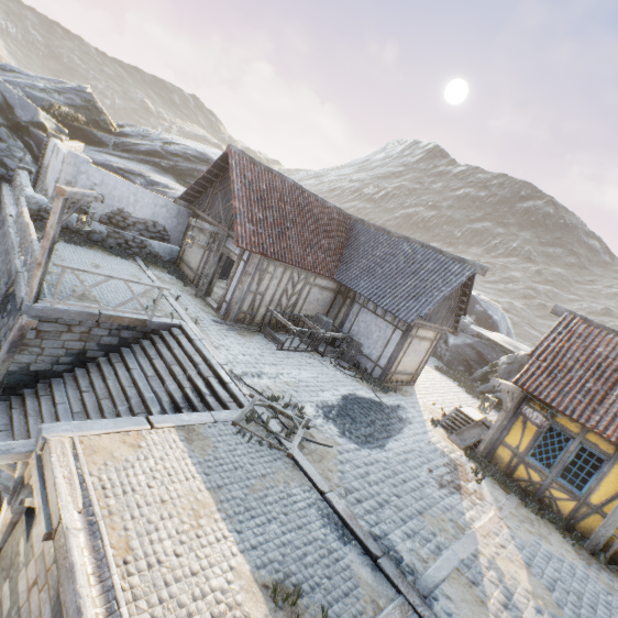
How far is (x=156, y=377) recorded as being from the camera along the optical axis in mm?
9816

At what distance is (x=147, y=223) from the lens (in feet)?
52.9

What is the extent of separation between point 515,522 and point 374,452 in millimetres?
4107

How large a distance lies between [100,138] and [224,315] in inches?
841

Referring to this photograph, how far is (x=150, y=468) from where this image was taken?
5.83 metres

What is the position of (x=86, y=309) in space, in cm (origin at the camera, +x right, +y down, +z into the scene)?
(-608, 2, 963)

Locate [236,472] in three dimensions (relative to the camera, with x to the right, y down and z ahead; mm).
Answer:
(-1348, 3064, 6625)

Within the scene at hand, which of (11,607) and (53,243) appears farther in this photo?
(53,243)

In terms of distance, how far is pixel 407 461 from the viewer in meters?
9.78

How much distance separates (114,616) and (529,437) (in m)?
11.6

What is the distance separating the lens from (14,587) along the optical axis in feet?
17.1

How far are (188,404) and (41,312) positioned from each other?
433 centimetres

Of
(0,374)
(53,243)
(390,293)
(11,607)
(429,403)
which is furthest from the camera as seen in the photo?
(429,403)

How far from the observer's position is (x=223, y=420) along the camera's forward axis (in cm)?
785

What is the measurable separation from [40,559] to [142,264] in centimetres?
1209

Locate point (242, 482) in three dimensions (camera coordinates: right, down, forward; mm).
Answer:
(-1213, 3167, 6458)

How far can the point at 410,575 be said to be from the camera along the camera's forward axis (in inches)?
242

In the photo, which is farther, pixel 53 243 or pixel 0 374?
pixel 0 374

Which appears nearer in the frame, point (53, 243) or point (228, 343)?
point (53, 243)

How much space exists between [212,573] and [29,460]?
342cm

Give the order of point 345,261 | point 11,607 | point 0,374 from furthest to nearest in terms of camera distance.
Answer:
point 345,261
point 0,374
point 11,607

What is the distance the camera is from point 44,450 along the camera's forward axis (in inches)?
216

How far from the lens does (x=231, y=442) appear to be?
7.32 metres
